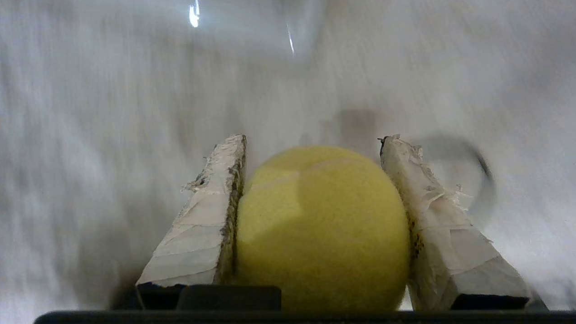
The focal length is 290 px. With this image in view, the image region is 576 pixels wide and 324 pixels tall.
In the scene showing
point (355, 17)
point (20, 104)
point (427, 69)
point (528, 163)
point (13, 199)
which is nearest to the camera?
point (355, 17)

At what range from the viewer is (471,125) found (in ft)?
1.111

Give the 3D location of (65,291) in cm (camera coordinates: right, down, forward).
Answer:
(-42.2, 24.5, 54.9)

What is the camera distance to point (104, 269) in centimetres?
50.8

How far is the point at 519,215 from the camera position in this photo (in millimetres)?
419

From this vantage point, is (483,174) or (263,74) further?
(483,174)

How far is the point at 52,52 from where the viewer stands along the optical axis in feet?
0.987

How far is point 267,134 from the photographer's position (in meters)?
0.349

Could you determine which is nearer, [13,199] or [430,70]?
[430,70]

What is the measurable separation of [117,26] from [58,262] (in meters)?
0.439

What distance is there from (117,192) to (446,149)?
44.1 centimetres

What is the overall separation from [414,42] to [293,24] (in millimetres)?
122

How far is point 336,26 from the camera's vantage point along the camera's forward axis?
0.922 ft

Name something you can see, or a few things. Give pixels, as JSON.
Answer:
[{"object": "tennis ball", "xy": [323, 225]}]

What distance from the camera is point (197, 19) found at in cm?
28.0

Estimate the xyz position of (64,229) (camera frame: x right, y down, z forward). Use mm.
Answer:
(-349, 106, 452)

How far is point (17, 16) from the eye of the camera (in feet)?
0.927

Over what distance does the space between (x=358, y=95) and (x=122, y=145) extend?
0.956ft
